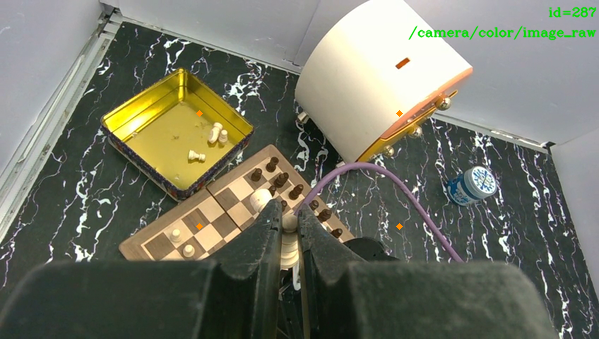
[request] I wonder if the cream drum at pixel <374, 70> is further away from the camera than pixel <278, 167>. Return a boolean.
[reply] False
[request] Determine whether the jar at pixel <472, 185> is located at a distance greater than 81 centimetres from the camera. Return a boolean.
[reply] False
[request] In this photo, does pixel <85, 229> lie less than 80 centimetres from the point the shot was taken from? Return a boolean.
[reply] True
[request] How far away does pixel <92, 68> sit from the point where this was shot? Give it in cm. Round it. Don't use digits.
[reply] Fifty-four centimetres.
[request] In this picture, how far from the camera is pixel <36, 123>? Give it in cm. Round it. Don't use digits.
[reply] Forty-seven centimetres.
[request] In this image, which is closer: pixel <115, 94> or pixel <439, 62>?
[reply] Pixel <439, 62>.
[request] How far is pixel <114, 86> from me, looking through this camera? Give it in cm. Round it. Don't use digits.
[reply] Fifty-three centimetres.
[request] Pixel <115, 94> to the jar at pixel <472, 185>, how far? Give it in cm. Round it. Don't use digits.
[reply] Sixty-nine centimetres.
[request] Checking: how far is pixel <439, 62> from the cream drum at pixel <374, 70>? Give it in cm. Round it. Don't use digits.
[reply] Nine centimetres.
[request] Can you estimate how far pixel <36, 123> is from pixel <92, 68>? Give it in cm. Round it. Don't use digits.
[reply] Thirteen centimetres.
